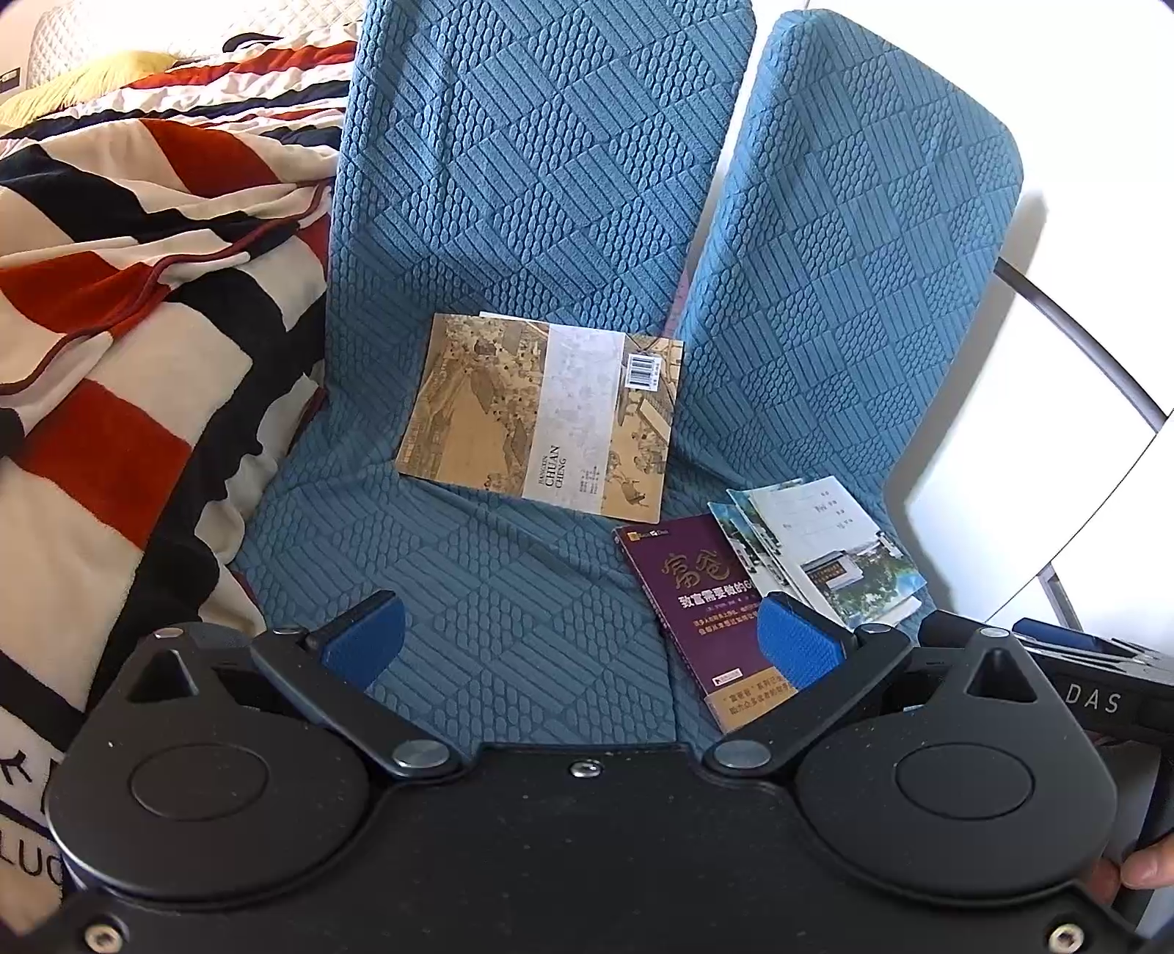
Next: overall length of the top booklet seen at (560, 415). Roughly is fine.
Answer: About 28 cm, I think.
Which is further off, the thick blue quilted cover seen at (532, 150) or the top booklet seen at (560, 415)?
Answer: Looks like the top booklet.
